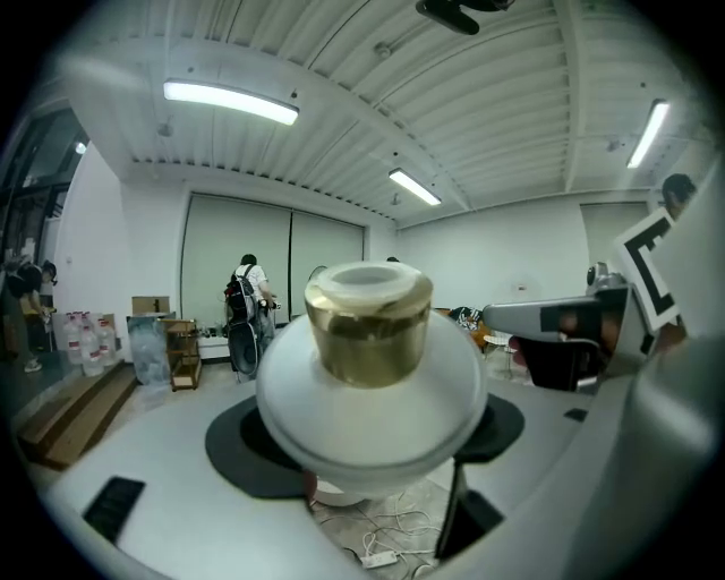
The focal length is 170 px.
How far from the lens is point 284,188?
2.40 metres

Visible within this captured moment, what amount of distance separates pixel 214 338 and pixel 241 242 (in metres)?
1.44

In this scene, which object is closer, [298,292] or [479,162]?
[479,162]

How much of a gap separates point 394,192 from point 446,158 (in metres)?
1.15

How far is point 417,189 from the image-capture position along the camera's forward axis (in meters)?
2.10

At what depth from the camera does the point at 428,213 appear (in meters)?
3.51

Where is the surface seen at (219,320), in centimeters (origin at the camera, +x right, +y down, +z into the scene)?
(-213.6, 44.7, 202.7)

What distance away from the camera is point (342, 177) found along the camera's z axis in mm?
2367

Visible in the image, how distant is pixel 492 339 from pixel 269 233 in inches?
137.95

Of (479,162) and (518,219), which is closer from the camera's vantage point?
(479,162)

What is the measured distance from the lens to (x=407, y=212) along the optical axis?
366.7cm

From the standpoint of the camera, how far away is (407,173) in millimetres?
1803

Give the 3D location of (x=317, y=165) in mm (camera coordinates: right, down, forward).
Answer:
(-674, -1738, 2050)

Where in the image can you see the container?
[368,373]

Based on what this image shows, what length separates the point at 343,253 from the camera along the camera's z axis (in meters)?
3.48

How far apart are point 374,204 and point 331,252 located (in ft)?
4.39

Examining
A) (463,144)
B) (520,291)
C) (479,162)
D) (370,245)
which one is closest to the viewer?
(463,144)

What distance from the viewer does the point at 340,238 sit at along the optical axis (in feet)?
11.23
